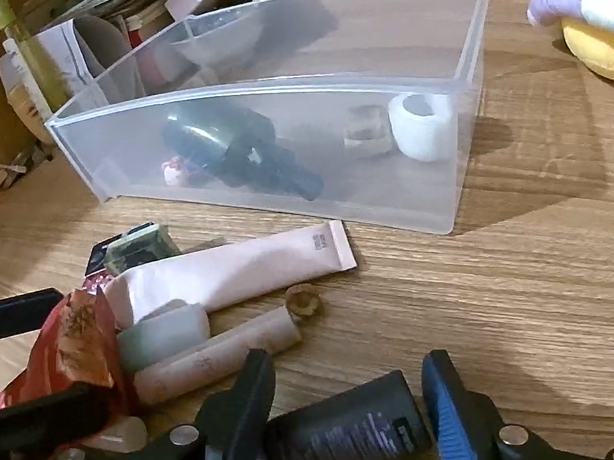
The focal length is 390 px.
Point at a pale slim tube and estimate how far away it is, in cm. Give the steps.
Position in the image: (230, 274)
Edge pixels: (223, 245), (235, 303)
Apparent size = √((235 − 223)² + (303 − 245)²) = 59 px
Actual size ≈ 2.6 cm
Depth = focal length × actual size / apparent size = 390 × 2.6 / 59 = 17.2 cm
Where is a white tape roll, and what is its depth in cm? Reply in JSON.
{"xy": [423, 123], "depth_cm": 12.1}
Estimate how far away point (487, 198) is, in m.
0.174
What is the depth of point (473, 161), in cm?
19.3
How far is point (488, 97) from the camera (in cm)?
23.0
